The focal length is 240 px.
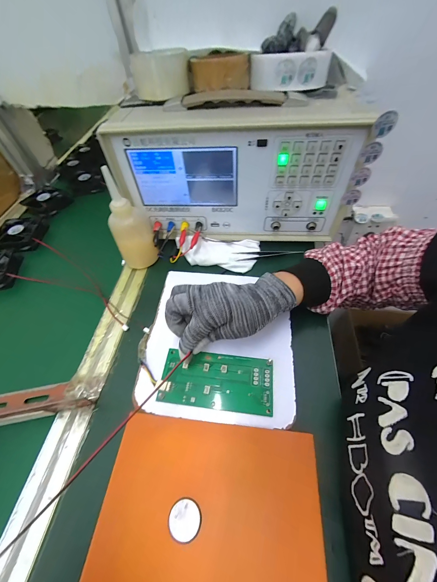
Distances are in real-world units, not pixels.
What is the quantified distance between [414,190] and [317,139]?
38.7 centimetres

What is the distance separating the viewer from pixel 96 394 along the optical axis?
30.6 centimetres

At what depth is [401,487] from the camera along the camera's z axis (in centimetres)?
17.2

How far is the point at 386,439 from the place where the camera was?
0.193 m

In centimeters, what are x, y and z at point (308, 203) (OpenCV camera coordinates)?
(14.1, -13.7, 37.3)

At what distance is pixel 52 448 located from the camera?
0.275m

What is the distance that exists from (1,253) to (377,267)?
2.059ft

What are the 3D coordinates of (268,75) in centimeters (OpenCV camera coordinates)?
(6.6, -28.9, 32.0)

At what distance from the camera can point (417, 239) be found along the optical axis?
0.932ft

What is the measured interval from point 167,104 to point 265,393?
409mm

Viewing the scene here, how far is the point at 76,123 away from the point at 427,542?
1.234 m

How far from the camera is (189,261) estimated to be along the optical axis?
420 millimetres

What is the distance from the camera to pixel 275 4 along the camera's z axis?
0.330m

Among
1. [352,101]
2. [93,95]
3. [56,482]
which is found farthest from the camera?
[93,95]

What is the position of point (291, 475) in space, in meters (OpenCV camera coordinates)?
(0.075, 0.188, 0.244)

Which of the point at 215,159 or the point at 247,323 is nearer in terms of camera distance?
the point at 247,323

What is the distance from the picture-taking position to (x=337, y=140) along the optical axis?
11.84 inches

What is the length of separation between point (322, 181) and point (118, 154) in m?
0.291

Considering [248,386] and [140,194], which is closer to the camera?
[248,386]

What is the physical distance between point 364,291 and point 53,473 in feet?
1.439

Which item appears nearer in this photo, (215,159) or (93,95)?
(215,159)

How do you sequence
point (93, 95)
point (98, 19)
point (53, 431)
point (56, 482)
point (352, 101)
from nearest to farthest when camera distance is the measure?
point (56, 482) → point (53, 431) → point (352, 101) → point (98, 19) → point (93, 95)

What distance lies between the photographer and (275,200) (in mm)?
374
